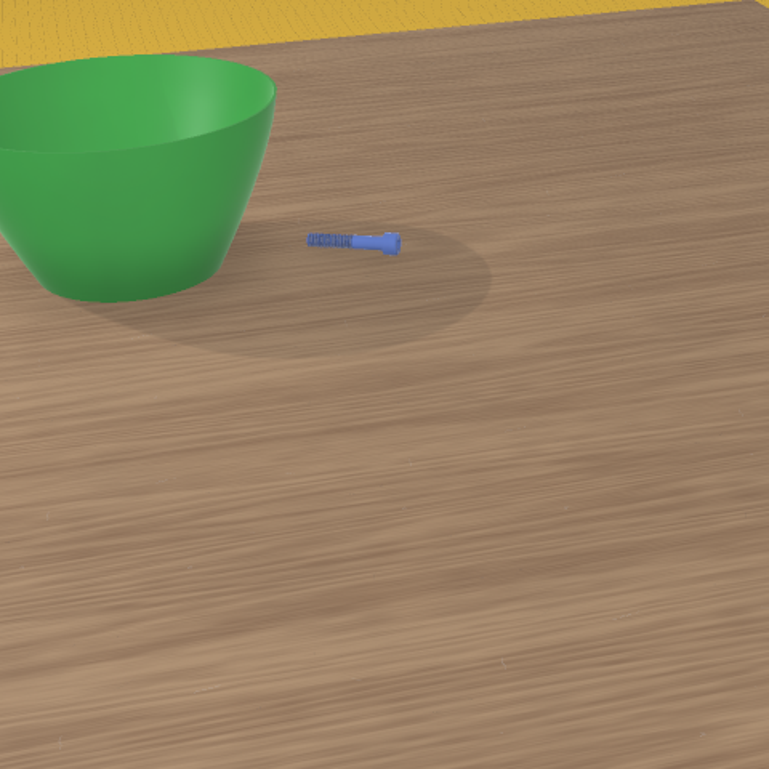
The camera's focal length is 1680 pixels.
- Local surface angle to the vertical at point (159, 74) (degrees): 13°
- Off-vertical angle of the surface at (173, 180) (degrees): 17°
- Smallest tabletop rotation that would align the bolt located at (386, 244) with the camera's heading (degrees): 74°
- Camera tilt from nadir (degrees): 64°
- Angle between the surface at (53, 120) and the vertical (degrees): 20°
